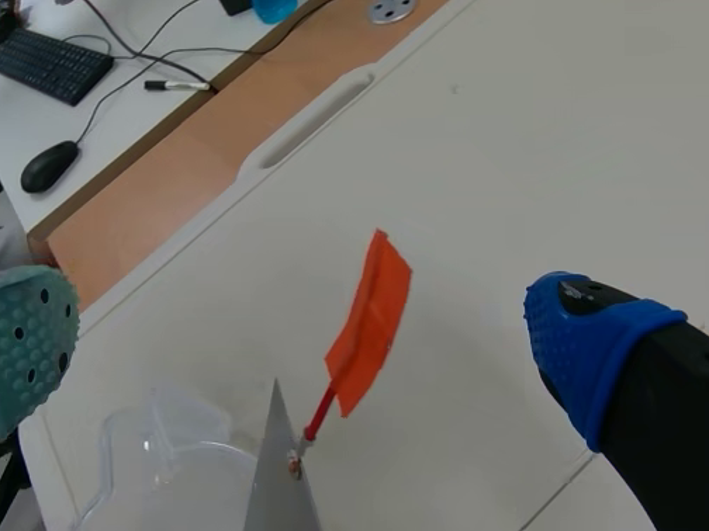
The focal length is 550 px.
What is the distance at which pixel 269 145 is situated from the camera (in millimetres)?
394

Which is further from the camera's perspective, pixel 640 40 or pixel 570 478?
pixel 640 40

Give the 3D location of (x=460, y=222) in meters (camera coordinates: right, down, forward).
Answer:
(0.057, -0.023, 0.299)

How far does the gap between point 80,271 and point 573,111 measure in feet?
2.11

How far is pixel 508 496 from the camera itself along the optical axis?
0.726 feet

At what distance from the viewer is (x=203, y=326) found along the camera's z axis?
317 millimetres

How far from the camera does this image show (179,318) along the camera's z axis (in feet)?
1.07

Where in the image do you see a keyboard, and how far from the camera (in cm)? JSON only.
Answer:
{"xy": [51, 66], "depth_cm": 102.5}

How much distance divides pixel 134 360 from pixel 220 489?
0.10m

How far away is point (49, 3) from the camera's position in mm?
1230

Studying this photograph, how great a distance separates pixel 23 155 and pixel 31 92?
190 millimetres

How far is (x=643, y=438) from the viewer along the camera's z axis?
3.33 inches

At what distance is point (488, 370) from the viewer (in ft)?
0.82

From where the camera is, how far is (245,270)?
329 millimetres

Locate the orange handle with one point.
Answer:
(369,320)

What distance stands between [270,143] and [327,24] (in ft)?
1.68

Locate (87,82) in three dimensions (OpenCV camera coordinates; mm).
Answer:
(-462, -318, 951)

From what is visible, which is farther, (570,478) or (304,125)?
(304,125)

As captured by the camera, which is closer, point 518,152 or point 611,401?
point 611,401
